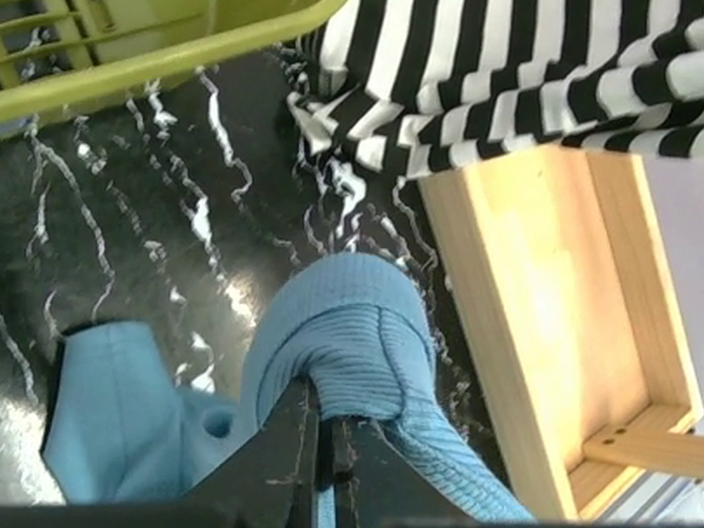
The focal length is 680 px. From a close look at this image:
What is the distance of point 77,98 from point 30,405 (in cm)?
20.9

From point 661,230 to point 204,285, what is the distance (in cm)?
51.4

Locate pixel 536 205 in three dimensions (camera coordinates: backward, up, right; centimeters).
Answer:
(-64.1, 5.4, 17.2)

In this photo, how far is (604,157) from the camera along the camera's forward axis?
2.236 feet

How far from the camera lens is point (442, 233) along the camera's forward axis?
0.571m

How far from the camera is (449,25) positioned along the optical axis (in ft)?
1.662

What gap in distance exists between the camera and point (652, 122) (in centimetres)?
39.4

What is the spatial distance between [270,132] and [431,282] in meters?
0.183

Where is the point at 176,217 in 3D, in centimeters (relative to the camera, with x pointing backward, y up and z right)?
(-44.3, 3.0, -11.5)

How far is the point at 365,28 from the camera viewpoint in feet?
1.617

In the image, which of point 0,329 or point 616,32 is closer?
point 0,329

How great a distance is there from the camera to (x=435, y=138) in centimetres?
46.3

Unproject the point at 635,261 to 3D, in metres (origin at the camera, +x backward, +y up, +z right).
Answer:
(-0.696, 0.002, 0.289)

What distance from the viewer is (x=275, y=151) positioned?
0.491 metres

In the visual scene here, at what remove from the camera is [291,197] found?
19.46 inches

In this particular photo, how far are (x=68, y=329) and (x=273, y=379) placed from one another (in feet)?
1.023

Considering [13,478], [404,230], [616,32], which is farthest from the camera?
[404,230]

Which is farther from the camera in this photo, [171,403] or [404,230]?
[404,230]

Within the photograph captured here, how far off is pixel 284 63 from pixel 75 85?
0.272 m

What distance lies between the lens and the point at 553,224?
2.148 ft

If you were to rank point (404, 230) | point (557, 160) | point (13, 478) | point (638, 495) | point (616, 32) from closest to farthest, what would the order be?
point (13, 478) → point (616, 32) → point (404, 230) → point (557, 160) → point (638, 495)

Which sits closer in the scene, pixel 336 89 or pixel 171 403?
pixel 171 403

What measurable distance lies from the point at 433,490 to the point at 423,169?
39.8cm
